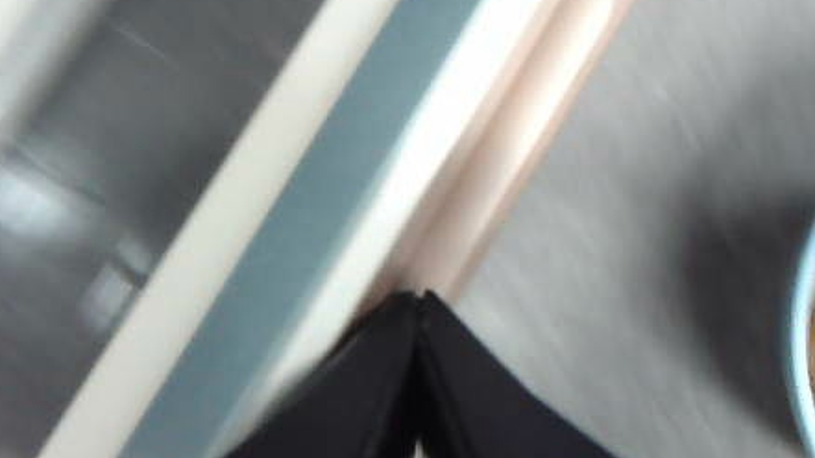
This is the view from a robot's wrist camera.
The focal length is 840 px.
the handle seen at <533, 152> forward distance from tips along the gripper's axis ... 2.9 centimetres
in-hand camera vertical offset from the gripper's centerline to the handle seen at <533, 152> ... up 2.1 centimetres
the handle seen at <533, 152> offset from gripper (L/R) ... right 1.9 centimetres
